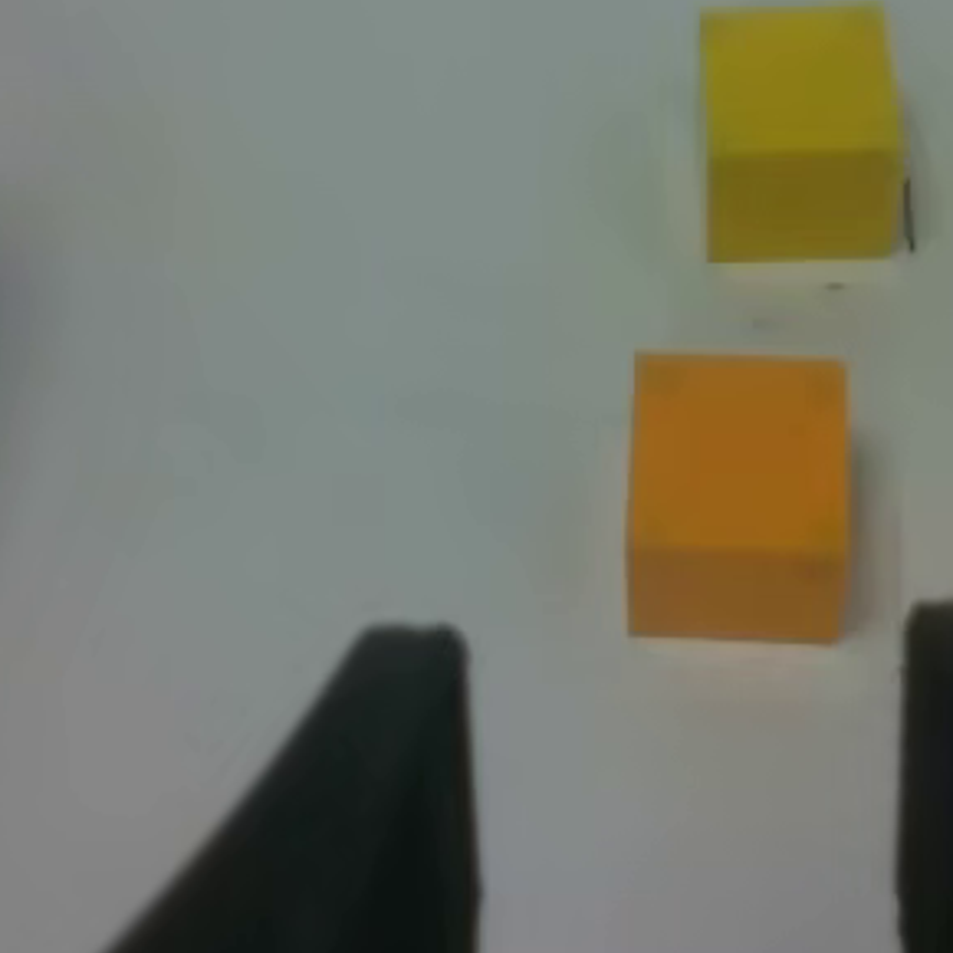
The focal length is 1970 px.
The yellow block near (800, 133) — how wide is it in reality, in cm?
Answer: Looks like 4.1 cm.
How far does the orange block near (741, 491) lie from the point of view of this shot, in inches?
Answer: It's about 14.2 in away.
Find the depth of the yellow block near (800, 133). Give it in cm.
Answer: Approximately 40.8 cm.
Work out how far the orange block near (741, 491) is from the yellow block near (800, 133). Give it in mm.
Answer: It's about 84 mm.
